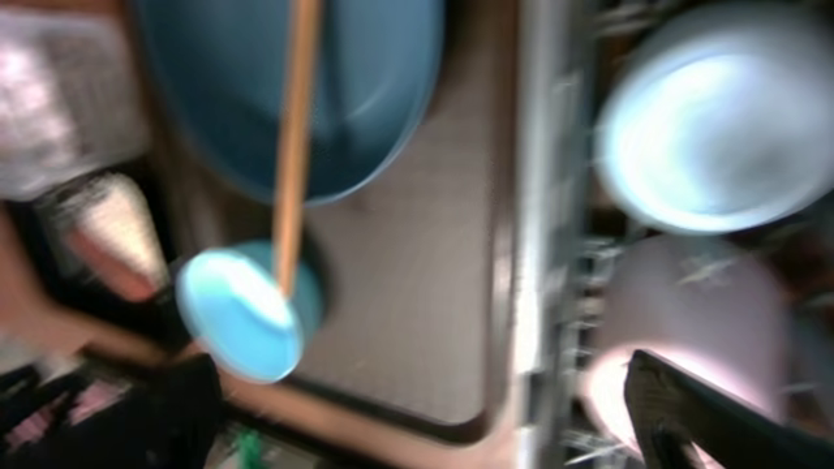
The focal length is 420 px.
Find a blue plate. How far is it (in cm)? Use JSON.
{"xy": [215, 39], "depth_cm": 28.7}
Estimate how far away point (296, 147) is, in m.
0.25
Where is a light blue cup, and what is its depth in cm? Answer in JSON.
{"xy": [253, 327], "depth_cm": 39.1}
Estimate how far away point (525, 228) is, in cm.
15.2
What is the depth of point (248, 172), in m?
0.28
